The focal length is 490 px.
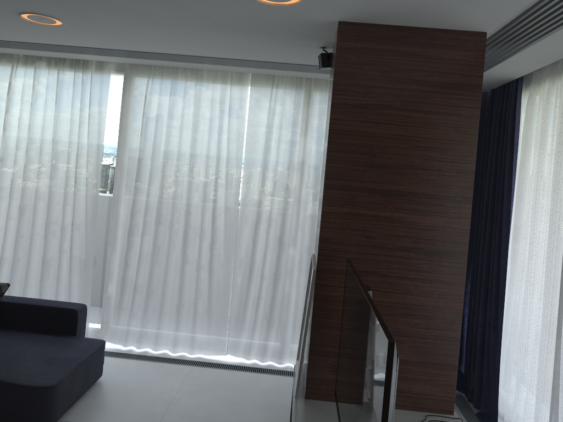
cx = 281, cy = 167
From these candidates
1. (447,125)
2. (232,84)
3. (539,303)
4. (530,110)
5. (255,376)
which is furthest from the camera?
(232,84)

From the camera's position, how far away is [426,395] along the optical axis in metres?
2.58

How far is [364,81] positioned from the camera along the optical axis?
2617 millimetres

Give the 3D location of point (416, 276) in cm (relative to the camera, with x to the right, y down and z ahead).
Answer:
(72, 58, 259)

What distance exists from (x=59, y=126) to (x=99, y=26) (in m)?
1.60

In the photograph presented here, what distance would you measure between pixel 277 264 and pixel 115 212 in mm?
1590

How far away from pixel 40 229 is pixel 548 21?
432cm

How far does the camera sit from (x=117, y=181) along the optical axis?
4.51m

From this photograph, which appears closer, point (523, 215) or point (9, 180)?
point (523, 215)

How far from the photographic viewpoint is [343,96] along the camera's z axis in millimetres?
2621

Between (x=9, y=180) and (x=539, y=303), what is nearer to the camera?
(x=539, y=303)

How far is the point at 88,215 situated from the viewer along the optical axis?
14.6 ft

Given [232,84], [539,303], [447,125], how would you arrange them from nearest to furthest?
[447,125], [539,303], [232,84]

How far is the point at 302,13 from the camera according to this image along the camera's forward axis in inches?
101

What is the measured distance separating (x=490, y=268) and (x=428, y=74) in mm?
1924

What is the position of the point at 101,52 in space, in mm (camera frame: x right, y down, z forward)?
(-1462, -939, 3955)

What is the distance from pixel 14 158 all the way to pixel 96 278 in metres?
1.34

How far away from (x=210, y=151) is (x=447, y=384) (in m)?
2.66

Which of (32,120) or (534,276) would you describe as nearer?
(534,276)

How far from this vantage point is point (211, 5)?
8.40 feet

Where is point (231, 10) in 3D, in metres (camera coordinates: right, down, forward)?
(-0.27, -0.85, 2.61)

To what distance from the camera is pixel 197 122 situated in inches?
170

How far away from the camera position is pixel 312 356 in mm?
2614
